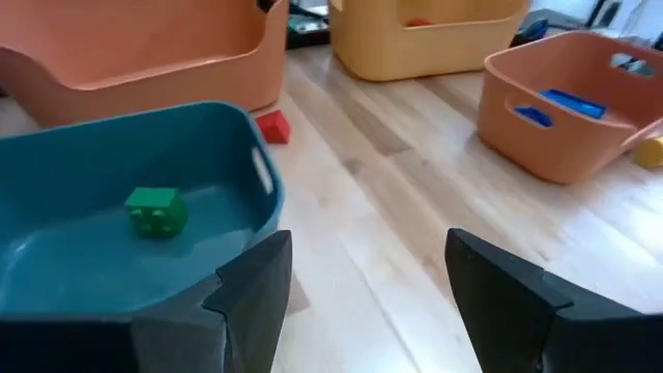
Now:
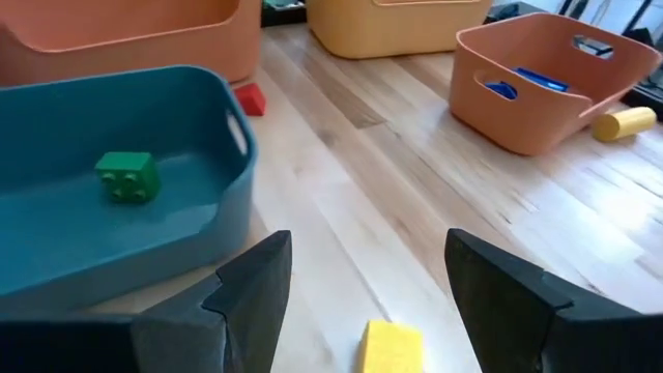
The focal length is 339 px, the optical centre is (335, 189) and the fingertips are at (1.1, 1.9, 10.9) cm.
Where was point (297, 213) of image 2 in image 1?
[323, 249]
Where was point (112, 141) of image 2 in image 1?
[141, 175]
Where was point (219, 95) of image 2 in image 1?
[245, 130]
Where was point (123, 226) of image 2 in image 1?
[151, 261]
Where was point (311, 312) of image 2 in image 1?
[333, 354]
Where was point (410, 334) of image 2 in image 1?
out of view
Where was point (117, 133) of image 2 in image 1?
[146, 168]
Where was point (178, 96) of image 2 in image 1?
[205, 132]
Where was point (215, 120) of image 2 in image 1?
[241, 154]
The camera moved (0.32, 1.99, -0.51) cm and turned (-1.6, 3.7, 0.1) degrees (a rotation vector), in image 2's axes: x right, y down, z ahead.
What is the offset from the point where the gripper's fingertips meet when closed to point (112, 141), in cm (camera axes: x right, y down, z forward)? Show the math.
Same point in image 1: (141, 175)
Lens distortion: small
Corrected for the turn = (141, 175) rotated by (1.6, -3.7, -0.1) degrees = (110, 165)
Shift in y = 165 − 141 = 24 px
Pixels from centre = 165 − 189 = -24 px
Depth = (focal length × move down − pixels from centre × move ahead) ÷ shift = (339 × 1.99 − (-24) × (-0.51)) ÷ 24 = (674.61 − 12.24) ÷ 24 = 662.37 ÷ 24 = 27.6 cm
Right of the camera ≈ -18.4 cm
Down from the camera ≈ -3.9 cm
From the fingertips = (right, down, depth) − fingertips = (-18.4, -3.9, 27.6) − (1.1, 1.9, 10.9) = (-19.5, -5.8, 16.7) cm
If I closed now, would that point be between the fingertips? no
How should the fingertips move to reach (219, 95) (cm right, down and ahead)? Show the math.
Same point in image 1: (245, 130)
Lens distortion: small
Corrected for the turn = (245, 130) rotated by (1.6, -3.7, -0.1) degrees = (220, 119)
Shift in y = 119 − 95 = 24 px
Pixels from centre = 119 − 189 = -70 px
Depth = (focal length × move down − pixels from centre × move ahead) ÷ shift = (339 × 1.99 − (-70) × (-0.51)) ÷ 24 = (674.61 − 35.7) ÷ 24 = 638.91 ÷ 24 = 26.6 cm
Right of the camera = (x − centre x) × depth ÷ focal length = (219 − 335) × 26.6 ÷ 339 = -9.1 cm
Down from the camera = (y − centre y) × depth ÷ focal length = (95 − 189) × 26.6 ÷ 339 = -7.4 cm
From the fingertips = (right, down, depth) − fingertips = (-9.1, -7.4, 26.6) − (1.1, 1.9, 10.9) = (-10.2, -9.3, 15.7) cm
If I closed now, would that point be between the fingertips? no
